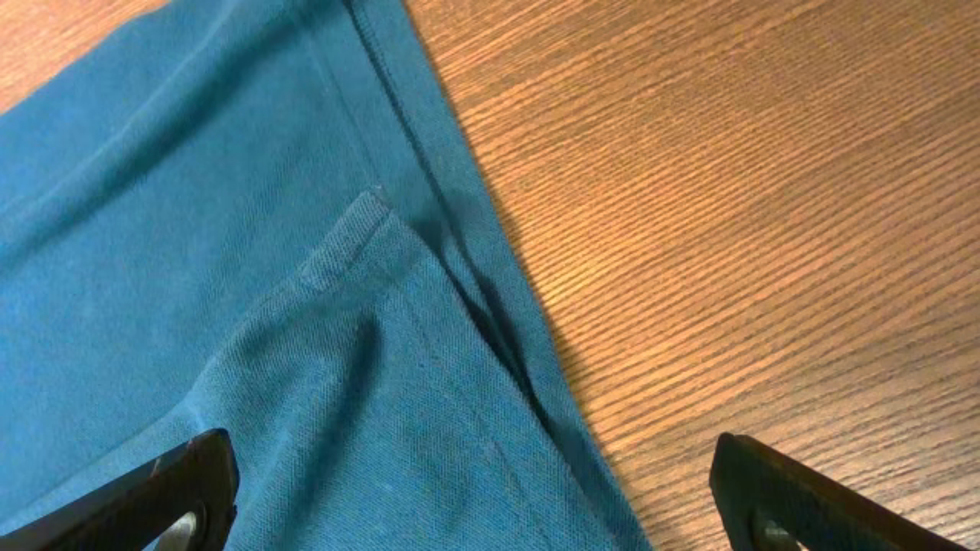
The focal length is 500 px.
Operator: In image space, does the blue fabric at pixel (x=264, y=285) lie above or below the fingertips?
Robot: above
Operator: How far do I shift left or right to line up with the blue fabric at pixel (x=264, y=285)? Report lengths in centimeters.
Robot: 8.9cm to the left
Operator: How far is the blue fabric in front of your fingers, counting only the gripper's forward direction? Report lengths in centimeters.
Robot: ~10.6cm
